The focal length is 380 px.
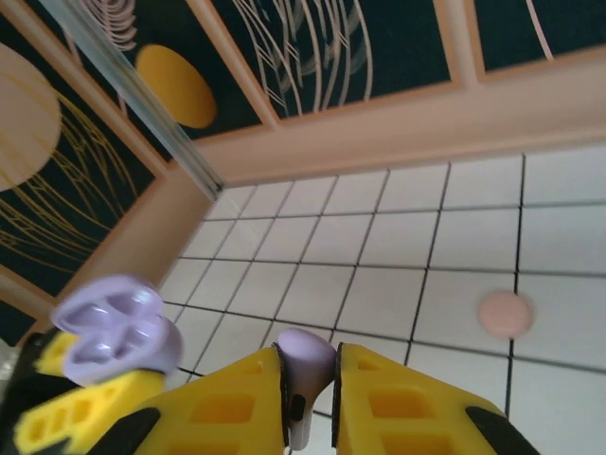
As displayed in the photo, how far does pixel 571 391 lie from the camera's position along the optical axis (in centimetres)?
32.1

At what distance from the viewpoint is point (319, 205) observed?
65.7cm

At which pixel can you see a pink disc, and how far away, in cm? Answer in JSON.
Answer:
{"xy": [505, 314], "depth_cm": 37.0}

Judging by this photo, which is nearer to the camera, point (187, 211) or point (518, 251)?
point (518, 251)

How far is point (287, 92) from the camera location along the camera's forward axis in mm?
640

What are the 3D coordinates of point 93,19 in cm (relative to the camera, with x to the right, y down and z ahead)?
(-38.1, -38.5, 67.3)

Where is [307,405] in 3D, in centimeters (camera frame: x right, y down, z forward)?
(0.1, 4.2, 9.1)

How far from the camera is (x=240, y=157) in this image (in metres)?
0.822

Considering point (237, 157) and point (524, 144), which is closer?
point (524, 144)

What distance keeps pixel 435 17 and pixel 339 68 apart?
153 mm

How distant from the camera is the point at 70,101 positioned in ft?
2.202

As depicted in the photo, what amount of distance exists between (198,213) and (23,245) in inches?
14.24

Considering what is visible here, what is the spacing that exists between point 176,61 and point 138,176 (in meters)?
0.247

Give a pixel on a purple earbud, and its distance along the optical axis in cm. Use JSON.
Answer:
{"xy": [305, 351], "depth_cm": 8.8}

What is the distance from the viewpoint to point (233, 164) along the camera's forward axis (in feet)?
2.789

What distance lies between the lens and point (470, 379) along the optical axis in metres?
0.364

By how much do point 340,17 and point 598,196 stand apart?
1.291 ft

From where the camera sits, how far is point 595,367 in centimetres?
32.4

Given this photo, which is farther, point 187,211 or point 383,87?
point 187,211

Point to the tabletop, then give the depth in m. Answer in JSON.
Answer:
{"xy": [473, 227], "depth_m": 0.478}
